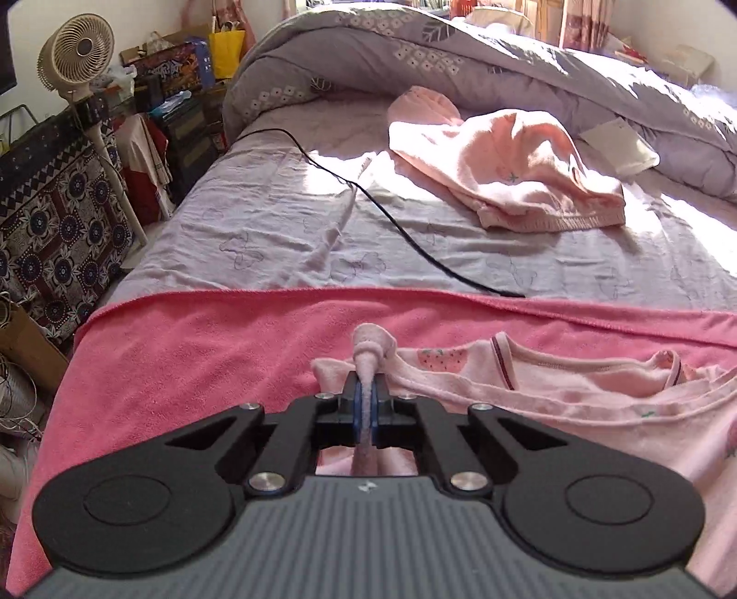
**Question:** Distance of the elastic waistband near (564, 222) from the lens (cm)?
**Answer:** 37.0 centimeters.

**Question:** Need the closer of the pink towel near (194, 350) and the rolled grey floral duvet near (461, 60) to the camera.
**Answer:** The pink towel.

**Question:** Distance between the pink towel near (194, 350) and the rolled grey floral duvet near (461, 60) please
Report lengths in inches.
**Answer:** 27.5 inches.

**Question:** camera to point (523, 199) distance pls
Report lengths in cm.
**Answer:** 36.9 centimeters.

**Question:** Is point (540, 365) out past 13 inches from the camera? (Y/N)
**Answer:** N.

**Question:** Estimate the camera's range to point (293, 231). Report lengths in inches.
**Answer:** 13.8 inches.

